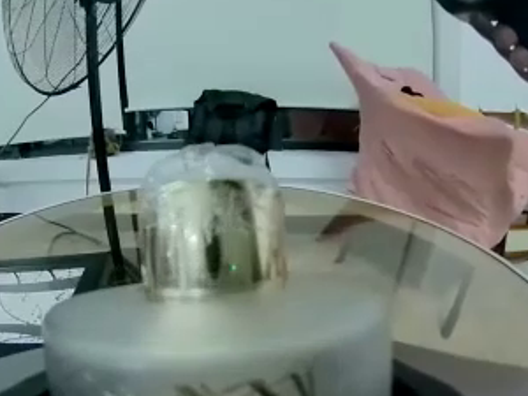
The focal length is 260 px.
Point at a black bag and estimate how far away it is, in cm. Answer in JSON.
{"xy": [222, 117], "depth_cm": 115.1}
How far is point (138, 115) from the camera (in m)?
1.42
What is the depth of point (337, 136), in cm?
142.3
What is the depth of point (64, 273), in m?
0.17
